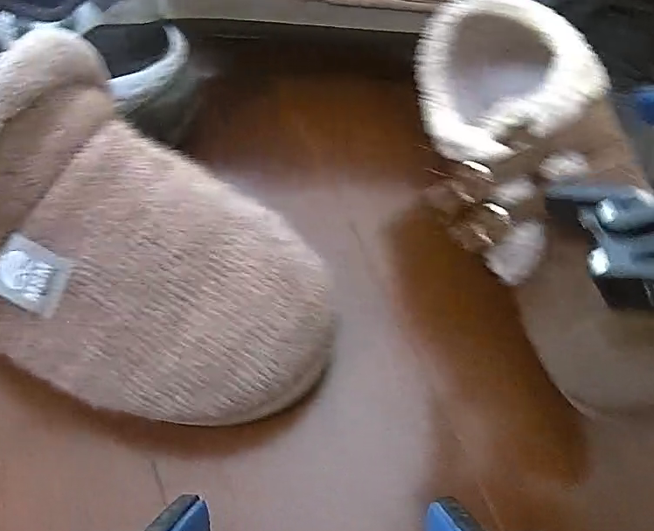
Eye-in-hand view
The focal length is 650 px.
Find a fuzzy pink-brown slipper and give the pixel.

(112,261)

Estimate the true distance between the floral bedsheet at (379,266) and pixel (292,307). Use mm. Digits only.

not found

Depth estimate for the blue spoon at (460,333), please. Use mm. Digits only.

not in the image

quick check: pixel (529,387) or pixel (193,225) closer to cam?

pixel (193,225)

